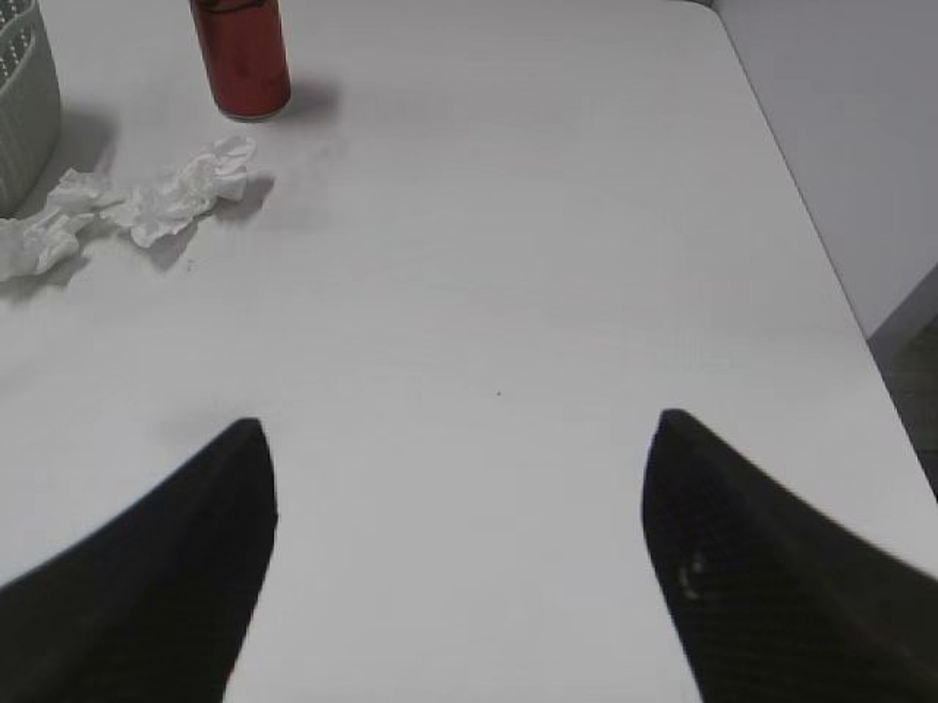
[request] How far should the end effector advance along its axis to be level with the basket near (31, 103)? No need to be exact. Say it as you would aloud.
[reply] fourteen inches
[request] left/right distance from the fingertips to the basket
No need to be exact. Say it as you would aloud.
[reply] left: ten inches
